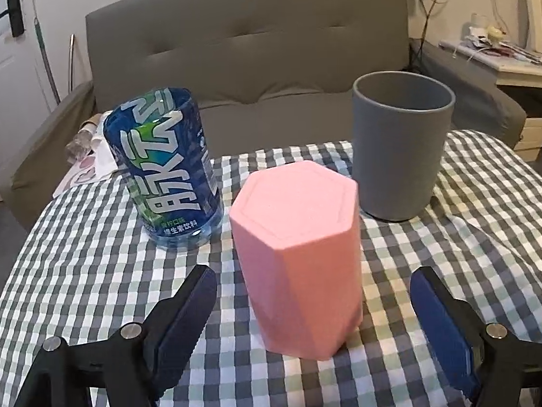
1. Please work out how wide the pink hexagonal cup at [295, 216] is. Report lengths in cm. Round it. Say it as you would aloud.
five centimetres
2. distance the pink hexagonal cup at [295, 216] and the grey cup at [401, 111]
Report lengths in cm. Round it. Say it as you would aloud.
ten centimetres
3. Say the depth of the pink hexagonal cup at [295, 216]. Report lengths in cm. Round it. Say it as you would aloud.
eleven centimetres
